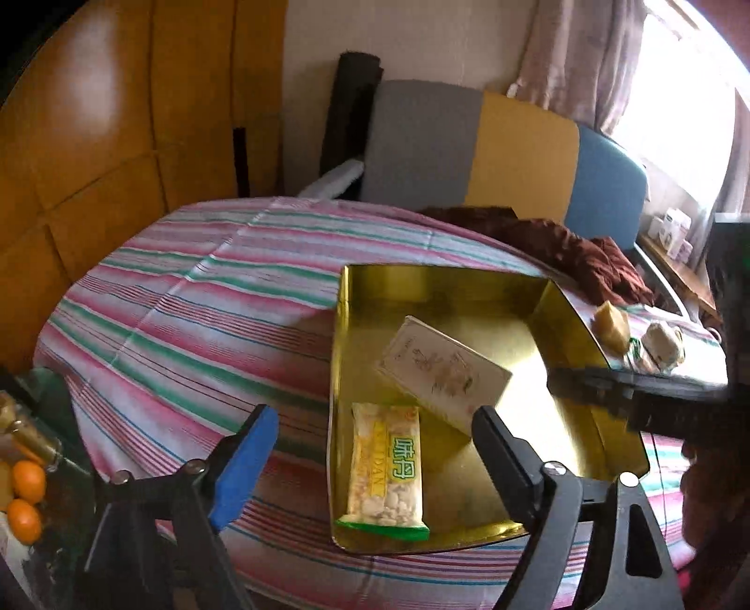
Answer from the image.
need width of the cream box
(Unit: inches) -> 2 in
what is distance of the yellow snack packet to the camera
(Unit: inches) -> 7 in
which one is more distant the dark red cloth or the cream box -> the dark red cloth
